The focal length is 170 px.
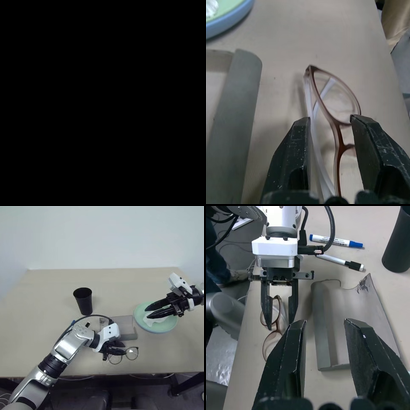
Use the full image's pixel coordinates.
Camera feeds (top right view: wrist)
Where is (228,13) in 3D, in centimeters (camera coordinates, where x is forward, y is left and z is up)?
(18.3, 8.6, 9.6)

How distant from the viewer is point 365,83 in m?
0.160

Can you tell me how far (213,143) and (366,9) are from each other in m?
0.231

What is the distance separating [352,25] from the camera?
200 millimetres

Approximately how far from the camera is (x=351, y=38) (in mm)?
189

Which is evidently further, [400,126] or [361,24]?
[361,24]

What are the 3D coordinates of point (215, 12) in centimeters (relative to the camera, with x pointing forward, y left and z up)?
(18.1, 9.9, 9.7)

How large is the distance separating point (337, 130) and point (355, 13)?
17.1 cm

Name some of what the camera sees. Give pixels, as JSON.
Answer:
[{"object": "light blue plate", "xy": [216, 26]}]

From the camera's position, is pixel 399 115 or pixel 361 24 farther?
pixel 361 24

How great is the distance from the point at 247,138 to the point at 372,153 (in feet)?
0.279

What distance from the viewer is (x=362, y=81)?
0.161 meters

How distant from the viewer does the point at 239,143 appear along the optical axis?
4.39 inches

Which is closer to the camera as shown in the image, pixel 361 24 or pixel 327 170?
pixel 327 170

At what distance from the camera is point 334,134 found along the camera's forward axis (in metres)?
0.112

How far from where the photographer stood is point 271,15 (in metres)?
0.198

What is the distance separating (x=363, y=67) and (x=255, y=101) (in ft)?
0.363

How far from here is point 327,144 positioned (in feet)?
0.416
